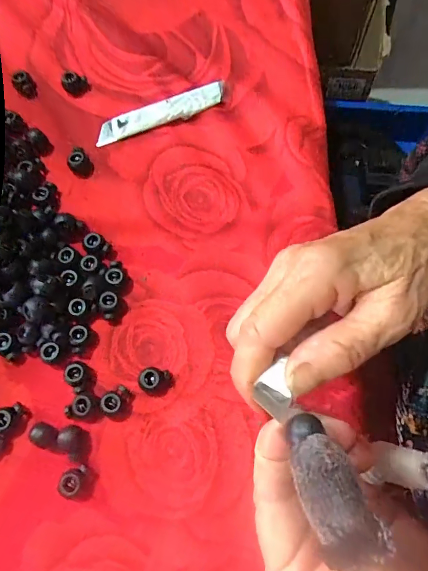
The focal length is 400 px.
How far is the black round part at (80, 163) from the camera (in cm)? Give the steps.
Endpoints: (72, 150), (91, 175)
True size ~ 2.3 cm
Apparent size = sqrt((91 - 72)**2 + (175 - 150)**2) = 31 px
Distance = focal length * true size / apparent size = 400 * 2.3 / 31 = 29.7 cm
